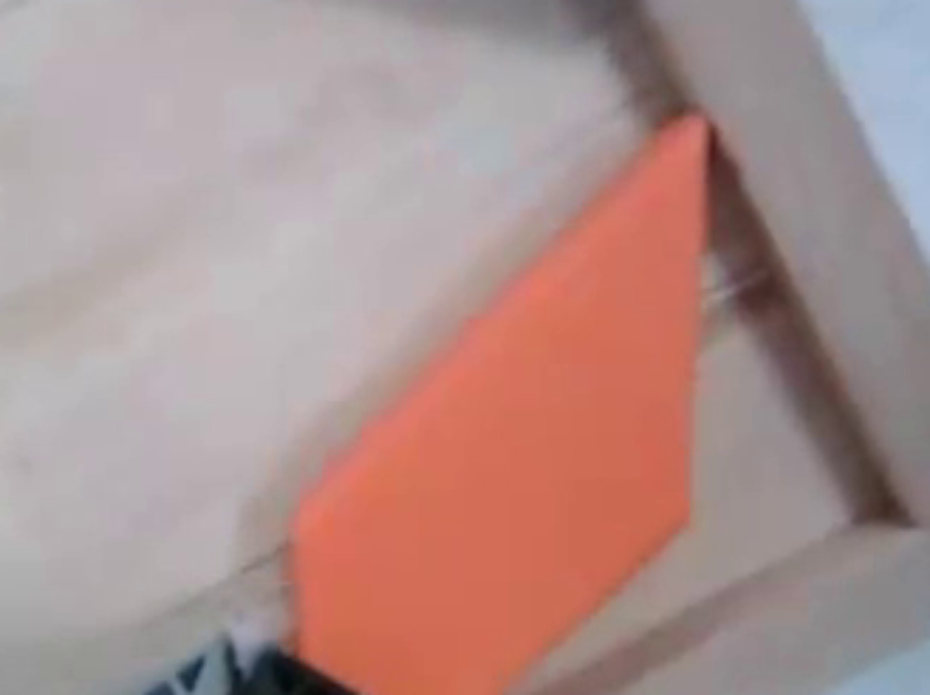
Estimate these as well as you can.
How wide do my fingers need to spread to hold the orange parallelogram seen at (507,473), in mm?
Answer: I'd say 28 millimetres.
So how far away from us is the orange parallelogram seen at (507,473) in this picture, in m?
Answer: Approximately 0.114 metres.
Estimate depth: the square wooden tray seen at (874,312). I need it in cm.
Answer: Somewhere near 11.1 centimetres.
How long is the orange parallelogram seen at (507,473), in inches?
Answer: Around 1.9 inches, longest side.
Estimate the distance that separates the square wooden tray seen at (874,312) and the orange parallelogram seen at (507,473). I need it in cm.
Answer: ~3.4 centimetres
